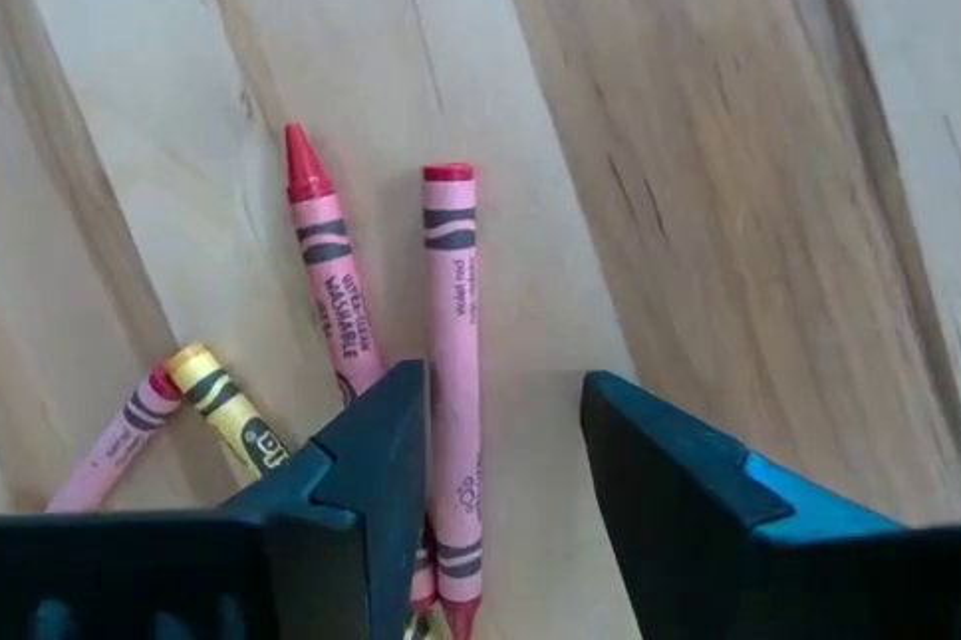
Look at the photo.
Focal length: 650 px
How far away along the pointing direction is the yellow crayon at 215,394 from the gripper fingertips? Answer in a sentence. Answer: Looking down the gripper's axis, the fingertips are behind the yellow crayon at 215,394 by 1.0 centimetres.
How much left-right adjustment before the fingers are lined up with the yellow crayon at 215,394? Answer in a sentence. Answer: In the left-right direction, the yellow crayon at 215,394 is displaced from the claw by 5.7 centimetres left.
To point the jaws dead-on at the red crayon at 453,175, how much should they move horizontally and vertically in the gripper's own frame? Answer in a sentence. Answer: Centering the claw on the red crayon at 453,175 means moving it 1.2 centimetres left and 3.6 centimetres up.
